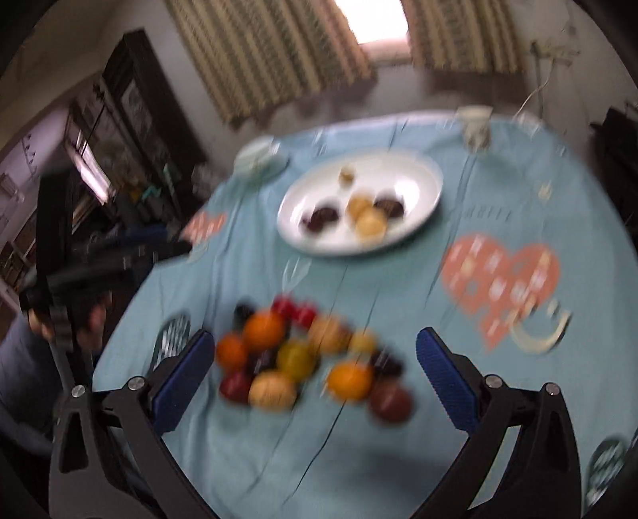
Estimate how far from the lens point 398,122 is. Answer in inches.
In this image, the depth of point 398,122 is roughly 21.0 inches.

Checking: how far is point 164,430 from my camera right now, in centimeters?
Relative to the camera, point 164,430 sits at a depth of 5.5 centimeters.

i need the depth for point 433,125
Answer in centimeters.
The camera sees point 433,125 at a depth of 47.2 centimeters.

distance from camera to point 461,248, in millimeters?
Seen from the camera, point 461,248 lies at a depth of 253 millimeters.

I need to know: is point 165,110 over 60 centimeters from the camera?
yes

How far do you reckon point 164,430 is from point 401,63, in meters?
From point 164,430 to point 401,63 it is 1.184 meters.

